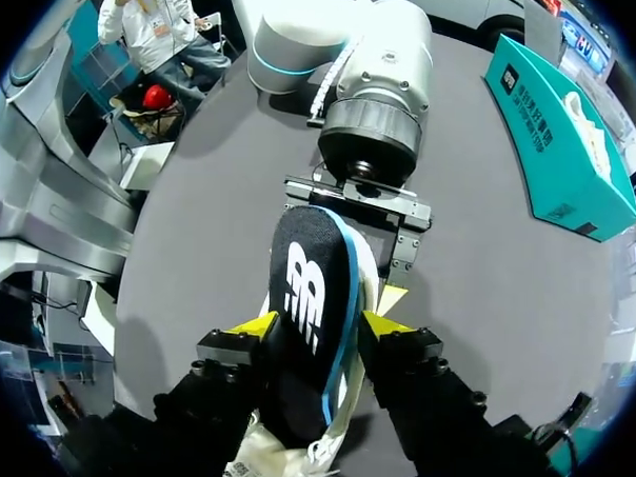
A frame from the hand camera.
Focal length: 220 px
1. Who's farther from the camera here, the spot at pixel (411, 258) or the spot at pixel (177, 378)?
the spot at pixel (177, 378)
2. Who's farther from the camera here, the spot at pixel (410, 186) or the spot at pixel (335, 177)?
the spot at pixel (410, 186)
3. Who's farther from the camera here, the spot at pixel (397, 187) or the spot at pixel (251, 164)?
the spot at pixel (251, 164)
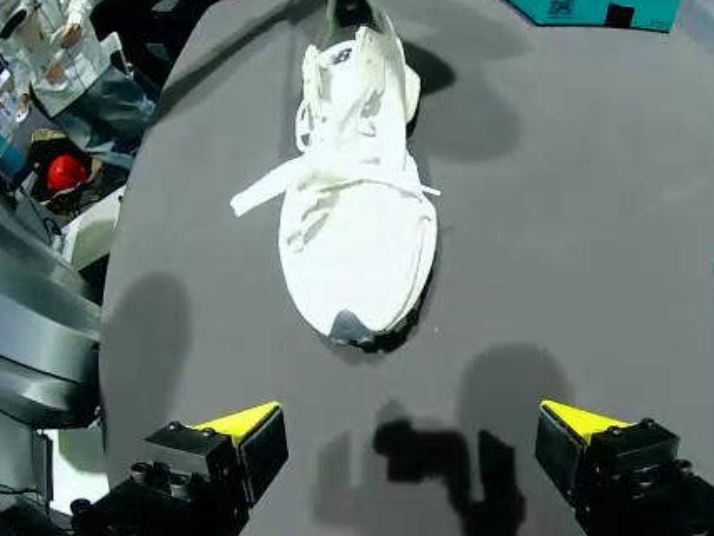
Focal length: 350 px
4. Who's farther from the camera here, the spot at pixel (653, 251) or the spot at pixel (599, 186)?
the spot at pixel (599, 186)
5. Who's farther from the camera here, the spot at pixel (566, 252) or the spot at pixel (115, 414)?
the spot at pixel (115, 414)
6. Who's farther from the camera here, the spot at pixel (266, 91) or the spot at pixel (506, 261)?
the spot at pixel (266, 91)
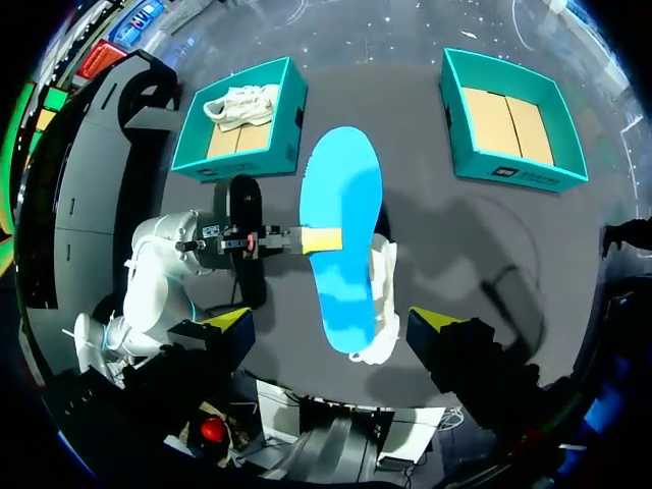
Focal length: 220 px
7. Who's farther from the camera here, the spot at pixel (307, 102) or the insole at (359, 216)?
the spot at pixel (307, 102)
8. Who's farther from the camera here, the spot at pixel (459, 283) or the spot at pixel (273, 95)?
the spot at pixel (273, 95)
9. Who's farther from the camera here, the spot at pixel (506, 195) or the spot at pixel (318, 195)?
the spot at pixel (506, 195)
